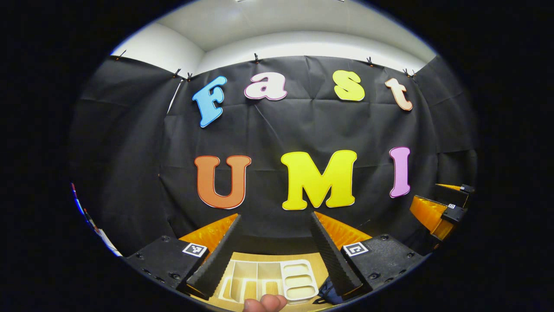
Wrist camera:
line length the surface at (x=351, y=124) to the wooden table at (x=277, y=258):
0.82 metres
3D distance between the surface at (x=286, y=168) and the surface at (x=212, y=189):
0.35 metres
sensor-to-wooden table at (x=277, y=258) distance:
0.53 metres
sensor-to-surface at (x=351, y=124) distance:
0.53 metres
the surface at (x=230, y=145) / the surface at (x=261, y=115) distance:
0.20 metres
